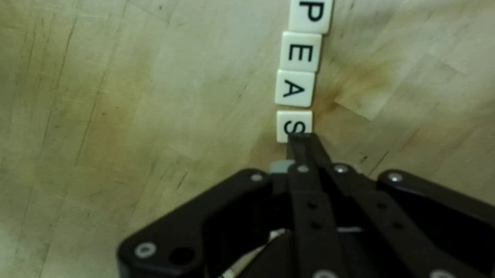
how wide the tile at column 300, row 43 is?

Roughly 1.9 centimetres.

